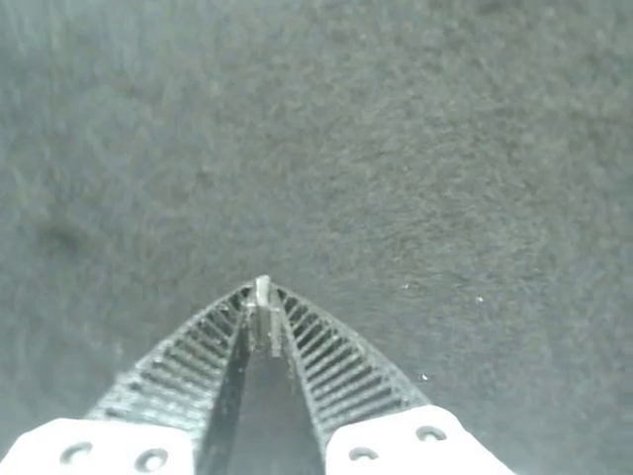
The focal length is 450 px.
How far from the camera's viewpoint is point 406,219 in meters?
0.121

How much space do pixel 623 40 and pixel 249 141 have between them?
101 millimetres

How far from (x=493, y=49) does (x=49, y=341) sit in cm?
14.6

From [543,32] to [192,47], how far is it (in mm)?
93

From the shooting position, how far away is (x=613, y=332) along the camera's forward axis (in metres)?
0.122

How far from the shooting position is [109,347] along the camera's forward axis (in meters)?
0.128

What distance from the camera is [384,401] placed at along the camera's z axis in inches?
3.41

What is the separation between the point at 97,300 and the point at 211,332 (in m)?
0.045

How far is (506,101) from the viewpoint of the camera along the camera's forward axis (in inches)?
4.68

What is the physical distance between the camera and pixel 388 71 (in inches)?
4.73

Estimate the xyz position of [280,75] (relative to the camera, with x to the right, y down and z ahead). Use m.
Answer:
(-0.007, -0.042, 0.122)

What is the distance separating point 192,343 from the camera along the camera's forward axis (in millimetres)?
100

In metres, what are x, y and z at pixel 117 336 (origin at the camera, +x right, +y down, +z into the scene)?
(-0.053, 0.030, 0.127)

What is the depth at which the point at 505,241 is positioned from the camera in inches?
4.77

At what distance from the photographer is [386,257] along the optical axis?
12.2 cm

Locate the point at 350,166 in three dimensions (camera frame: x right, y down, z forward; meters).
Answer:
(0.012, -0.017, 0.122)

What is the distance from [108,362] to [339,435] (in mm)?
81

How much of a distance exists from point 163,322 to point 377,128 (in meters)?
0.080
